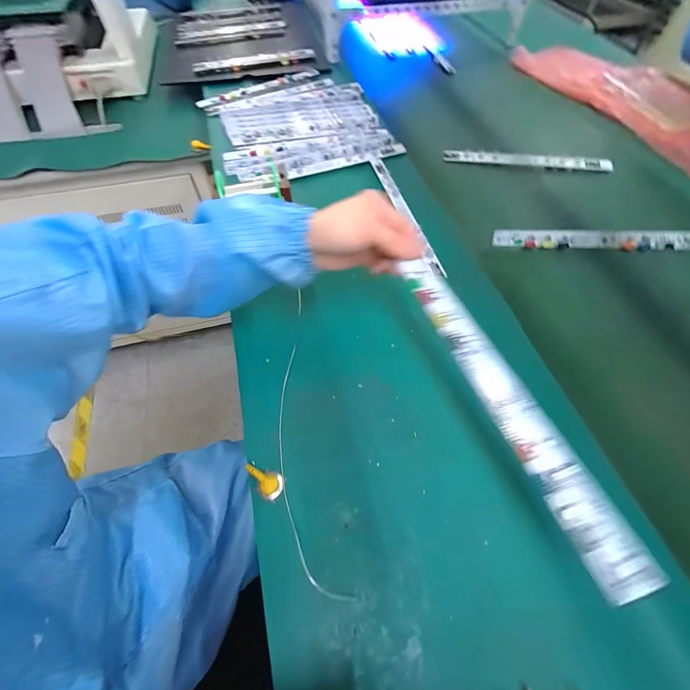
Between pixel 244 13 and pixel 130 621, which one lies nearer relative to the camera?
pixel 130 621

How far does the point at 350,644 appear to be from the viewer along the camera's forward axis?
0.814 ft

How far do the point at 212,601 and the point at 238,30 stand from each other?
1298 millimetres

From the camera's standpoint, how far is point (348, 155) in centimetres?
57.4

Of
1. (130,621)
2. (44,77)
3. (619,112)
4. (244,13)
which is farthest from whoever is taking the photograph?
(244,13)

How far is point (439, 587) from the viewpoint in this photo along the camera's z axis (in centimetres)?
26.5

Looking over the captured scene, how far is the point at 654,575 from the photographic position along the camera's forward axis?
195mm

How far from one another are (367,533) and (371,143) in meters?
0.613

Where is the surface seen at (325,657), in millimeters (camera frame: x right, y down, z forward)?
(-15, 241, 246)

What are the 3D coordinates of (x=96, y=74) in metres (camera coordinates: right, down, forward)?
(-0.557, -0.605, 0.713)

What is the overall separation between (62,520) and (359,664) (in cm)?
26.7

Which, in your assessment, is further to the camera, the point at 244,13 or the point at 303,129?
the point at 244,13

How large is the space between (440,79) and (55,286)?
937mm

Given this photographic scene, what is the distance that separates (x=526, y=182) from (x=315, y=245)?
48.2 centimetres

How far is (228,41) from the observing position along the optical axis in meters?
0.854

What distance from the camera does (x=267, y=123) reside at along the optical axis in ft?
2.046

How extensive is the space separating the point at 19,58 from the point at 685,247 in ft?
4.260

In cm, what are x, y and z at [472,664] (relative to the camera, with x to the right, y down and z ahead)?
(9.7, 24.2, 24.1)

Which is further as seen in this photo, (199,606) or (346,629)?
(199,606)

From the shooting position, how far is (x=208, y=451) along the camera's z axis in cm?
50.1

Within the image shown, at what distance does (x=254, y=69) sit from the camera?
2.456 ft

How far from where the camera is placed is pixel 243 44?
847 millimetres

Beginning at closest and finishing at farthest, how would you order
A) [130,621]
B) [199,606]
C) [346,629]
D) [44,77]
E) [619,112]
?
[346,629] → [130,621] → [199,606] → [619,112] → [44,77]
